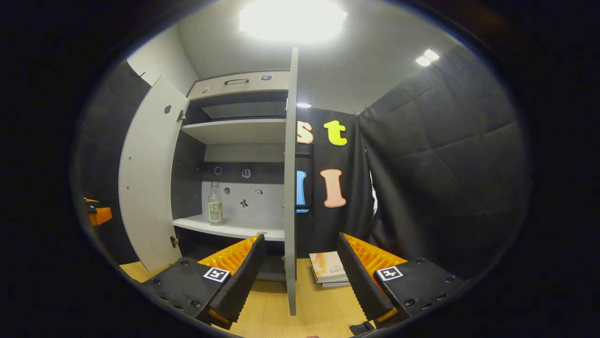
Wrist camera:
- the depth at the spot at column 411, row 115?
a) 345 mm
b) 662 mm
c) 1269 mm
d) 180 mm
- b
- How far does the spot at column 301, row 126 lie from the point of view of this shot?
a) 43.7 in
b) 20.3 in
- a
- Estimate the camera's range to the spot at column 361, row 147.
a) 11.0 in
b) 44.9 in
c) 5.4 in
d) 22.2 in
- b
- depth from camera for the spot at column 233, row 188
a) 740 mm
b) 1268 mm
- a
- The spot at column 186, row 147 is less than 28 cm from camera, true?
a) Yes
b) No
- b
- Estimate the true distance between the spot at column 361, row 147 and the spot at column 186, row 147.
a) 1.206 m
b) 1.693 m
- a
